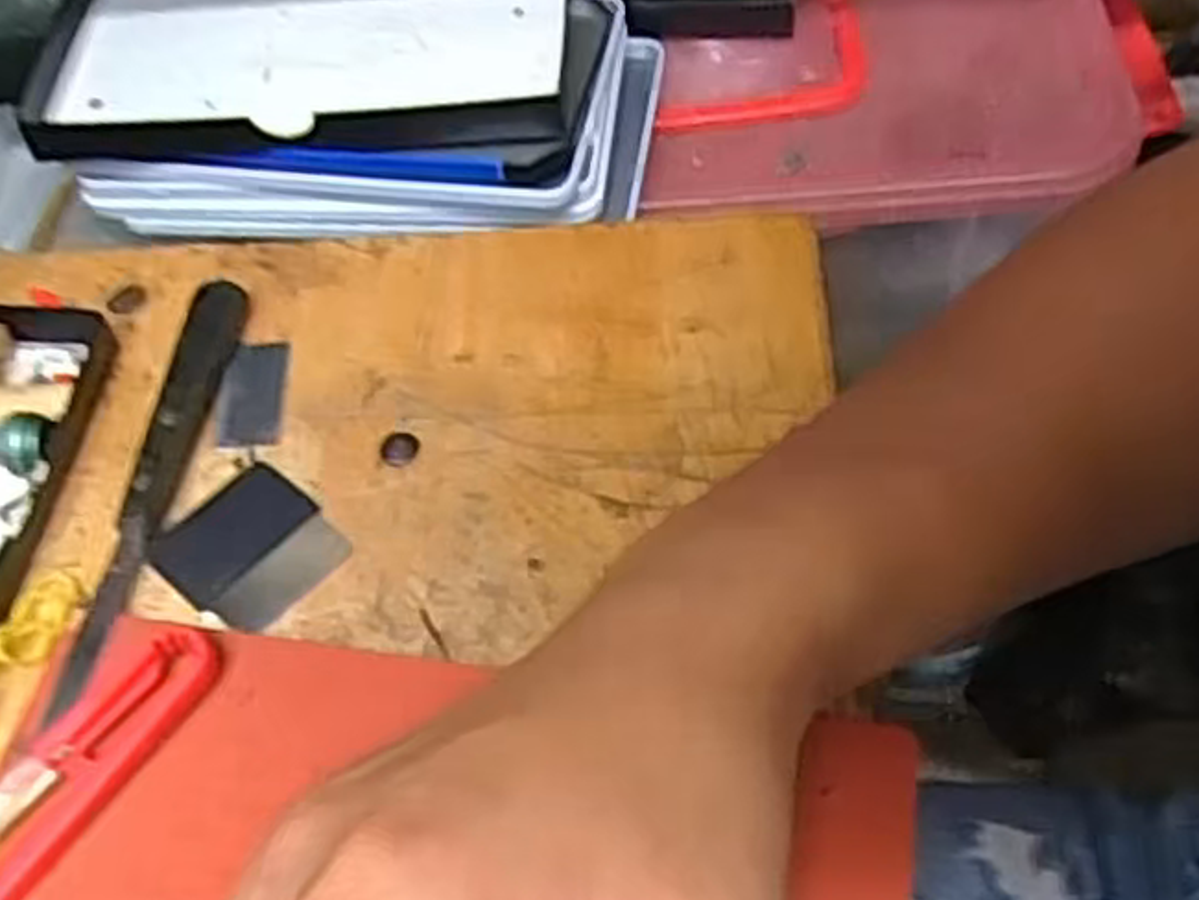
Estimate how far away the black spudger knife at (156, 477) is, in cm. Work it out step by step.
Edge pixels: (230, 281), (79, 696)
Physical size across the view ≈ 11.6 cm
Apparent size = sqrt((230 - 79)^2 + (696 - 281)^2) = 442 px
Focal length ≈ 1310 px
Depth = focal length * physical size / apparent size = 1310 * 11.6 / 442 = 34.4 cm
